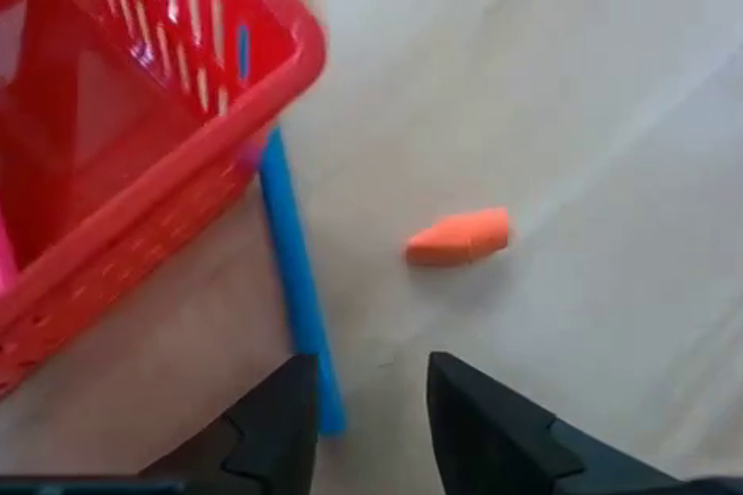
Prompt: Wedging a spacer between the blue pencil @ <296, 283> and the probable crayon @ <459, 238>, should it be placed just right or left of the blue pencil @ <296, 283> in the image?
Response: Right.

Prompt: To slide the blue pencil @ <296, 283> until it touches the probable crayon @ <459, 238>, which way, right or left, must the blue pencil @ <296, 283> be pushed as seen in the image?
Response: Right.

